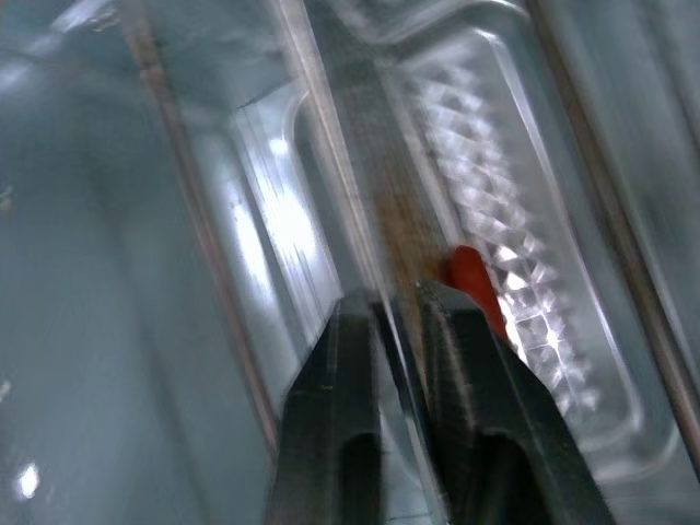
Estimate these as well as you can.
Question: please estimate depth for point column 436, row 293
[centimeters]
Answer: 7.6 cm.

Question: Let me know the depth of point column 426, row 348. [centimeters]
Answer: 8.3 cm.

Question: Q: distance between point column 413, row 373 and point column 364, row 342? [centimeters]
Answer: 1.1 cm.

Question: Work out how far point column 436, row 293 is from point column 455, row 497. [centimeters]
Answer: 3.2 cm.

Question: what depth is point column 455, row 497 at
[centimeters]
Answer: 6.5 cm.

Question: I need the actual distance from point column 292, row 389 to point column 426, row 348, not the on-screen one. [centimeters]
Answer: 2.9 cm.

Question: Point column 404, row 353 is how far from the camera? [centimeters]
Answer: 7.8 cm.

